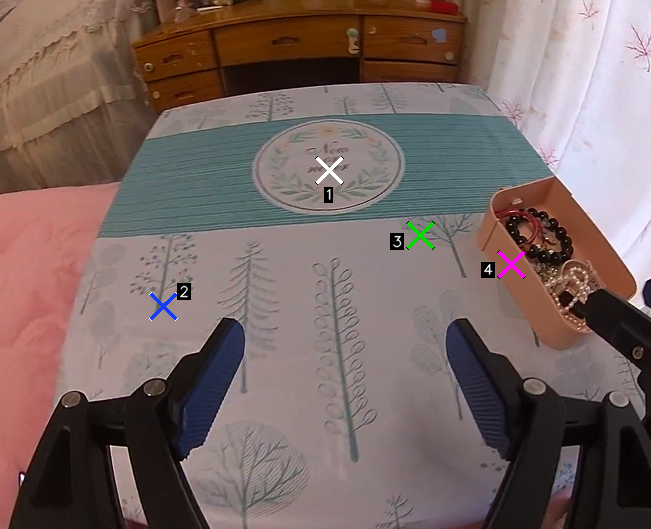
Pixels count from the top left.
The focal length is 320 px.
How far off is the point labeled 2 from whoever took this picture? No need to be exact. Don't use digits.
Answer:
thirty-one centimetres
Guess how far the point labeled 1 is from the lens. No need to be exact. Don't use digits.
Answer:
forty centimetres
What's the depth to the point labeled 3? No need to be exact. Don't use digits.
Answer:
thirty-three centimetres
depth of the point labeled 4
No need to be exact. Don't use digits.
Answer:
twenty-seven centimetres
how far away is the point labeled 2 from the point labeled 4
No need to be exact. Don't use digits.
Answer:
thirty-five centimetres
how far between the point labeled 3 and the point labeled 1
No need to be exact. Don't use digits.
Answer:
fifteen centimetres
